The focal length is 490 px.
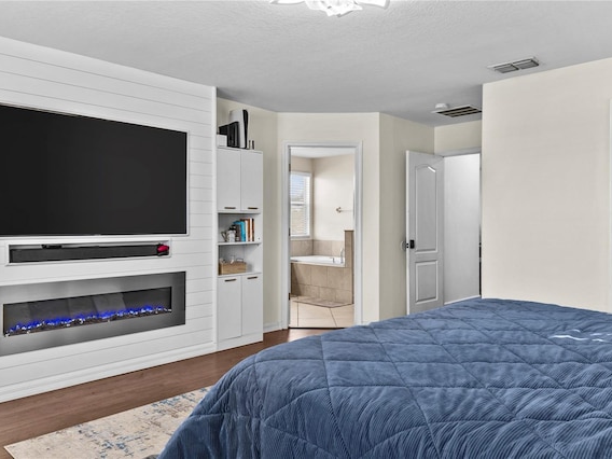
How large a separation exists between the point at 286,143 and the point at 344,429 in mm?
4705

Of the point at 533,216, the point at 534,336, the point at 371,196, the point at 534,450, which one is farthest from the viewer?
the point at 371,196

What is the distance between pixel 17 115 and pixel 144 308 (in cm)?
181

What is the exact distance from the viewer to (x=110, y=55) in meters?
3.84

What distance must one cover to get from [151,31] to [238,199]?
1920 millimetres

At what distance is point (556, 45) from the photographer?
3660mm

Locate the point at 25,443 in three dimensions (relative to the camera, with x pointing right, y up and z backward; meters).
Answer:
(-1.57, -1.19, -2.72)

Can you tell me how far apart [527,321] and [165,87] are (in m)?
3.54

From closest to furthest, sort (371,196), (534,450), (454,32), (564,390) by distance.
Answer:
(534,450)
(564,390)
(454,32)
(371,196)

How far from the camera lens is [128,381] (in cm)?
381

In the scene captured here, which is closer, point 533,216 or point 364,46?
point 364,46

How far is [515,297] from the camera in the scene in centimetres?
451

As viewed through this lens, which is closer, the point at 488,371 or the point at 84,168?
the point at 488,371

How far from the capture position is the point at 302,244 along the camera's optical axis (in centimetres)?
920

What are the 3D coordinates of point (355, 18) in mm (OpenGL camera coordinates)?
(322, 1385, -3203)

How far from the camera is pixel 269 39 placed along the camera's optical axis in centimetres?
351

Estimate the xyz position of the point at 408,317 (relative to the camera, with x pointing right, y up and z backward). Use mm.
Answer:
(494, -422, -2340)

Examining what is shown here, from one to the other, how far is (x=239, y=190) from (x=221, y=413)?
11.1 feet

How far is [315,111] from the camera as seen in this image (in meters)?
5.70

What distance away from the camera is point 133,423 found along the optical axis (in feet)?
9.62

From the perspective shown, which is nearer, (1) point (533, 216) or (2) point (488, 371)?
(2) point (488, 371)

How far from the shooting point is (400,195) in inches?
240

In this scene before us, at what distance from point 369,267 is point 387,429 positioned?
15.1 ft
